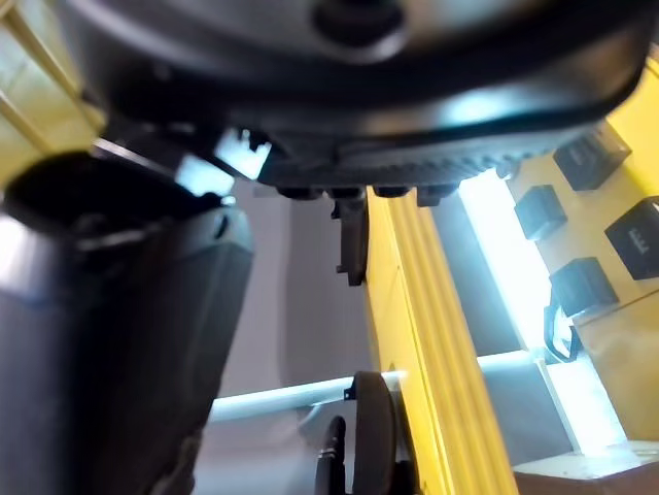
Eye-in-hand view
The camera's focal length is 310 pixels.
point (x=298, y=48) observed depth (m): 0.044
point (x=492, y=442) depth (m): 0.231
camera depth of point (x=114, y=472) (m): 0.052
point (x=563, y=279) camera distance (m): 0.772
